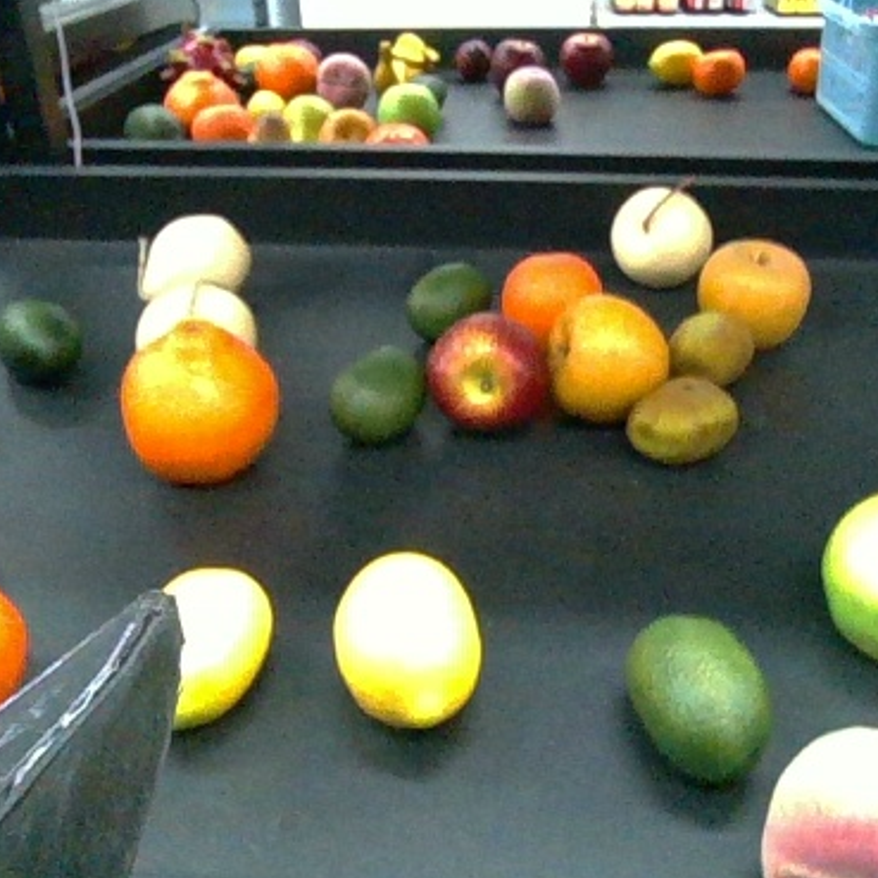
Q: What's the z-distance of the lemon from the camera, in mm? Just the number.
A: 427
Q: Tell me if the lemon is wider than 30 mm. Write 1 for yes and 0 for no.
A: 1
